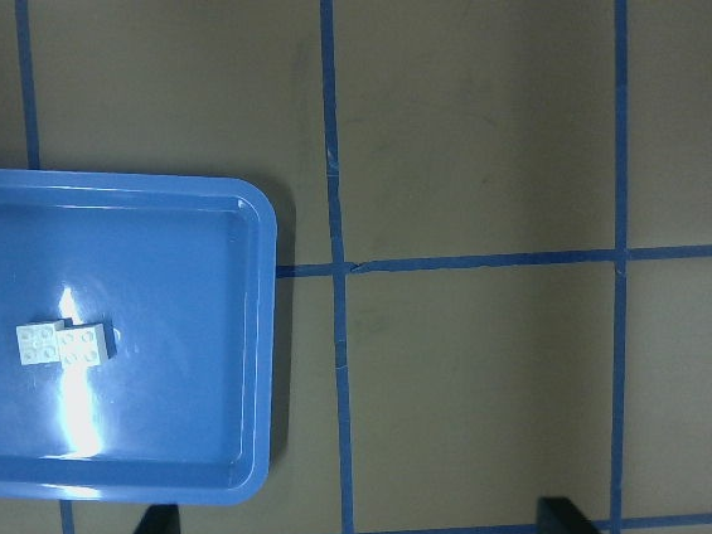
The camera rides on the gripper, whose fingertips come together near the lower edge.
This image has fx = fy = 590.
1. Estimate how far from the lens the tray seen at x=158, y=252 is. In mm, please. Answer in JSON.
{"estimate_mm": 489}
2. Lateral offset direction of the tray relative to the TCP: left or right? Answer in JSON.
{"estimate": "left"}
